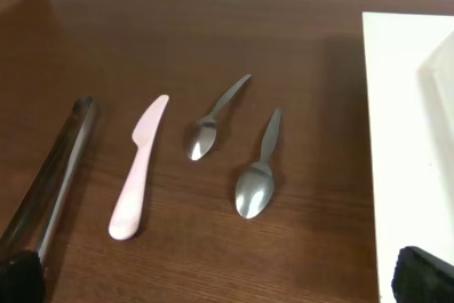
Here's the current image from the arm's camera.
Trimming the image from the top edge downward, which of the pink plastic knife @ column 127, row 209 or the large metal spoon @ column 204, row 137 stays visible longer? the pink plastic knife
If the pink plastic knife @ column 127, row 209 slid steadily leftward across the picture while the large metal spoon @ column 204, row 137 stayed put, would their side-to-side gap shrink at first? no
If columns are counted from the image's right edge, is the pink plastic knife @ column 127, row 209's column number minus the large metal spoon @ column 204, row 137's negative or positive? positive
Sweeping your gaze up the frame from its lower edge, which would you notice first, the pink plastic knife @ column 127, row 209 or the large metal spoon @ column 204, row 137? the pink plastic knife
